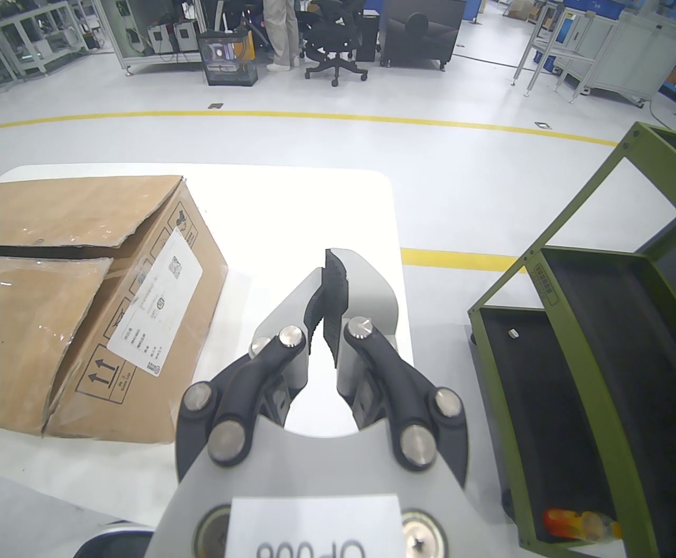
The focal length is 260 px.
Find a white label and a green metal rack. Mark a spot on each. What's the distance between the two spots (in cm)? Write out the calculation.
White label: pixel (144, 334), depth ~ 21.5 cm
Green metal rack: pixel (581, 394), depth ~ 44.7 cm
Gap in the image plane ~ 68.6 cm
Depth gap = 44.7 - 21.5 = 23.2 cm
Total distance = sqrt(gap in the image plane**2 + depth gap**2) = sqrt(68.6**2 + 23.2**2) = 72.4 cm
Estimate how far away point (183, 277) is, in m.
0.271
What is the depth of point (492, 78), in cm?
251.8
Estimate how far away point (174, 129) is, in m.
1.910
